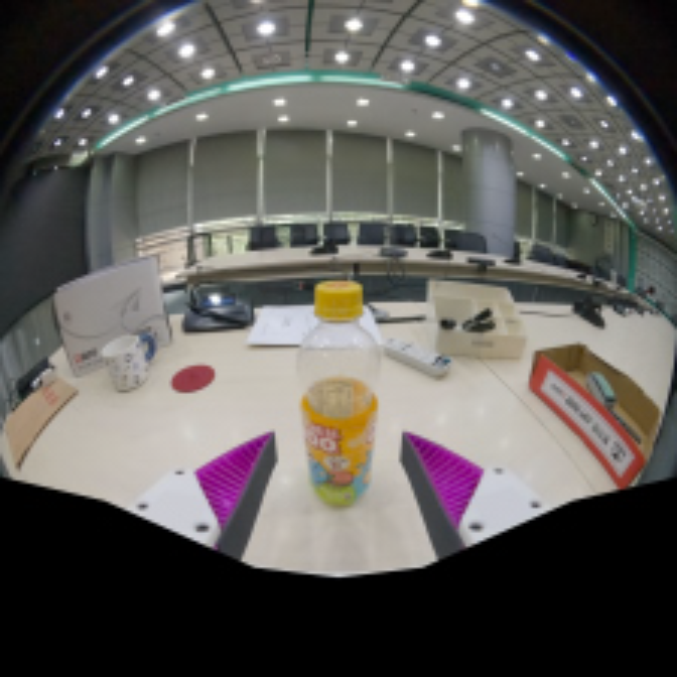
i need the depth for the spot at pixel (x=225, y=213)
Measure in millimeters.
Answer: ~4317 mm
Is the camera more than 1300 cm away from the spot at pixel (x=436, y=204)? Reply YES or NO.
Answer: NO
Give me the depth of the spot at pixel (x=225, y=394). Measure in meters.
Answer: ~0.398 m
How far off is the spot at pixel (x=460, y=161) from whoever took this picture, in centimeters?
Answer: ~513.9 cm
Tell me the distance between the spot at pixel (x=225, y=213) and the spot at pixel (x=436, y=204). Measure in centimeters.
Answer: ~476.8 cm
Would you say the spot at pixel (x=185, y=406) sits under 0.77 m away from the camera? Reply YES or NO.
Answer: YES
